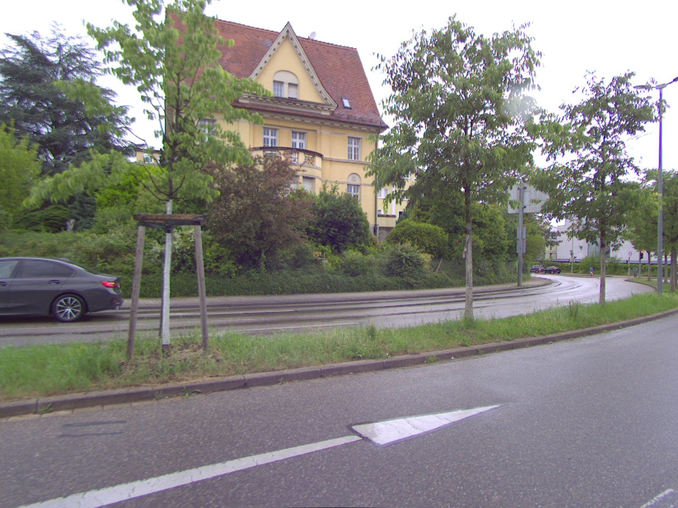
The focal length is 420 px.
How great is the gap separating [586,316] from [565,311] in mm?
461

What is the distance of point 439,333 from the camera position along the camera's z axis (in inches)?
301

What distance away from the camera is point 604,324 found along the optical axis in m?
9.98

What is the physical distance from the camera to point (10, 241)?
51.1 feet

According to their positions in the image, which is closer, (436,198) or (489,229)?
(436,198)

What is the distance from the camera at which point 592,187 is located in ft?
38.2

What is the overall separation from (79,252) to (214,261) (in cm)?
447

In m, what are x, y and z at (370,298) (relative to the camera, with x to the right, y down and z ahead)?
(1.31, 1.76, 17.21)

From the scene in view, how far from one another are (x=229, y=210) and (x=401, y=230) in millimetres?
13705

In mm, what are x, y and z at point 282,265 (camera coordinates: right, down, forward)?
(-2597, 520, 19255)

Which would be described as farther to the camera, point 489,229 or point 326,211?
point 489,229

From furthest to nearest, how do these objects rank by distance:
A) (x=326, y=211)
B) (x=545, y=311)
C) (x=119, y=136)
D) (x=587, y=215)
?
(x=326, y=211) > (x=587, y=215) > (x=545, y=311) > (x=119, y=136)

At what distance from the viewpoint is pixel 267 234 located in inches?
671

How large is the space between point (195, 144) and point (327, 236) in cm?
1803

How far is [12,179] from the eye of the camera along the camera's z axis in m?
17.0

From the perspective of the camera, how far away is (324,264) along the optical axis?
20320mm

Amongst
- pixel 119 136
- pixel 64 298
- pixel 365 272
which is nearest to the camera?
pixel 119 136

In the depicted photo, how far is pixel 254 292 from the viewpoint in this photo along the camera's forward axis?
54.1 ft

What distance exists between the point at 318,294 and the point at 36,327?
1036 cm

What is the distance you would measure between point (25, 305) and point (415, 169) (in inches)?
349

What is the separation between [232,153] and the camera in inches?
184

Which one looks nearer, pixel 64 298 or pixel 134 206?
pixel 64 298

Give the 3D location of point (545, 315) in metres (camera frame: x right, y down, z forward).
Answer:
(4.96, 1.43, 10.05)
